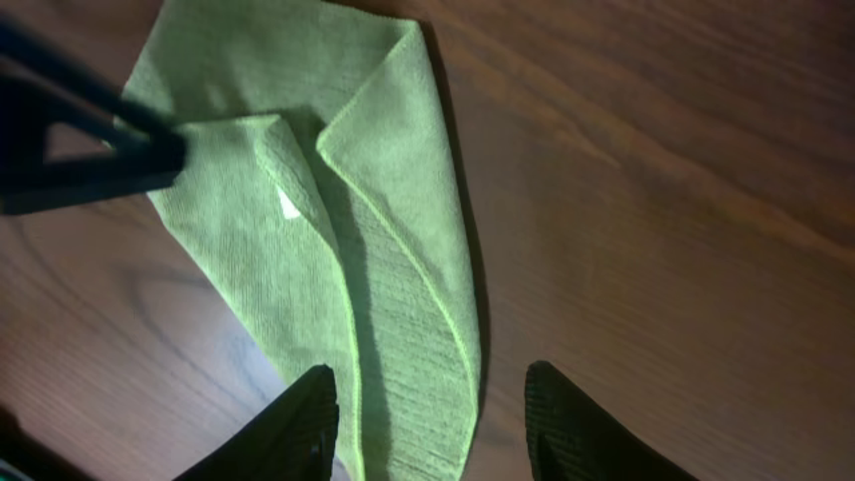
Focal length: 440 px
Input: quick check: the green cloth near <310, 206> left or right of the tool tip
Output: Compared with the jaws, the green cloth near <310, 206> is off to the left.
Input: Compute the distance along the gripper's forward axis from the finger tips to the green cloth near <310, 206>.
Output: Counting only the direction the gripper points, the green cloth near <310, 206> is ahead of the jaw tips by 18.5 cm.
